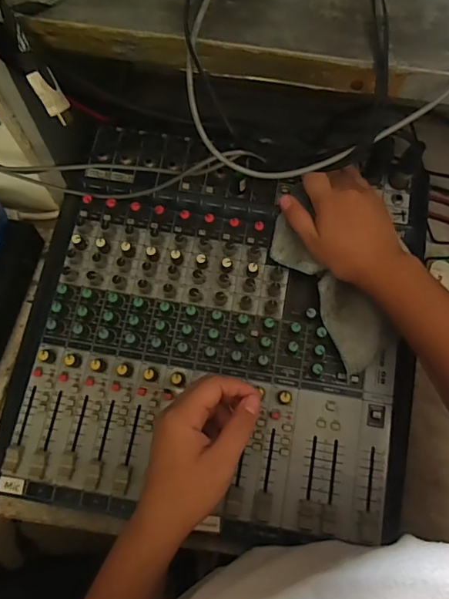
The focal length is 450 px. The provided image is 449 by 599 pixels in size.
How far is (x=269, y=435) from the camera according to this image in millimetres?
400

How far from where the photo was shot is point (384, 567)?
0.192 metres

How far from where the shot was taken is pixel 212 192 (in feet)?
1.495

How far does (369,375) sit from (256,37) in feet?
0.977

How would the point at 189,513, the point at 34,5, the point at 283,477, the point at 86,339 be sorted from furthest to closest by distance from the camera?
the point at 86,339 → the point at 283,477 → the point at 34,5 → the point at 189,513

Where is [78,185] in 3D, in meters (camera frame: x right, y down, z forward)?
(-0.151, -0.119, 0.470)

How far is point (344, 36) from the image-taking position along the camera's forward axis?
12.75 inches

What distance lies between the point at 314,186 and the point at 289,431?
0.220m

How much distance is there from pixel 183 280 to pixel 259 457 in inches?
7.12

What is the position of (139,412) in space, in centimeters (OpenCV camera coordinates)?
(-7.7, 10.3, 41.2)

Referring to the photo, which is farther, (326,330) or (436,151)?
(436,151)

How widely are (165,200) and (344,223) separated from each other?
0.189m

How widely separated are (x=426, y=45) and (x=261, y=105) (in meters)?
0.318

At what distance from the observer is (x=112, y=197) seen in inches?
17.86

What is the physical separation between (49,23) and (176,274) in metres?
0.225

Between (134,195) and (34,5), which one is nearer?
(34,5)

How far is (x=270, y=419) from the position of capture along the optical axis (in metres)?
0.403

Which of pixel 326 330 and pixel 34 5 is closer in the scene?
pixel 34 5

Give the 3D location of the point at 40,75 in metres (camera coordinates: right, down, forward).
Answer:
(-0.133, -0.162, 0.327)

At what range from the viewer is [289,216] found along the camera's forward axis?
1.321ft

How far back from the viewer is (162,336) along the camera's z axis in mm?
427

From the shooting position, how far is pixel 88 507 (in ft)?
1.292

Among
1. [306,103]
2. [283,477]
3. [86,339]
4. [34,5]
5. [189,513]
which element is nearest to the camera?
[189,513]
